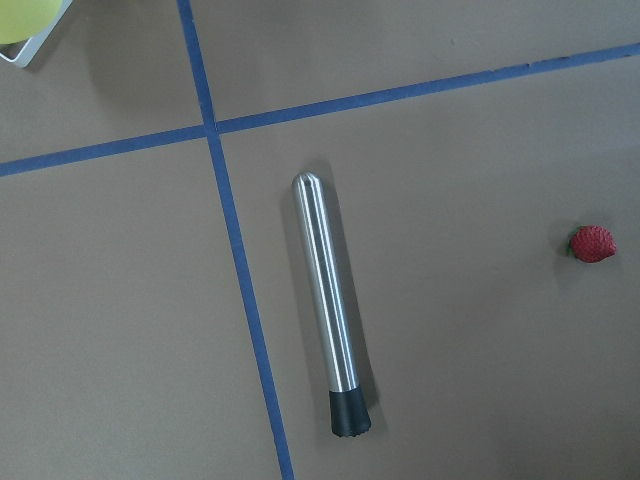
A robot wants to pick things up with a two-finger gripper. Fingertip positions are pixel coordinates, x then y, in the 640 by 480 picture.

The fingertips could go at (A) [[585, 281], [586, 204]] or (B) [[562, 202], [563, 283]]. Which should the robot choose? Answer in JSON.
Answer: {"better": "A", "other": "slips"}

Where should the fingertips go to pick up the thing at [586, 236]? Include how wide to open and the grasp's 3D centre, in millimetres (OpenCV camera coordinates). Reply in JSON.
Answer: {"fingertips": [[580, 273], [586, 213]], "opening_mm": 51, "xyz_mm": [220, 1, 389]}

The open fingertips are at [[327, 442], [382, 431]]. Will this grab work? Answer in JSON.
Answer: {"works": false, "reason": "slips"}

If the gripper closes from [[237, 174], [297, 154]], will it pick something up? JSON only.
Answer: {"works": false, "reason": "misses"}

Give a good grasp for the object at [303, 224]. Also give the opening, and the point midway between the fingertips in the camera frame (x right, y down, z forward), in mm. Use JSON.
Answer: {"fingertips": [[299, 307], [355, 295]], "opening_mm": 46, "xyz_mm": [6, 47, 375]}

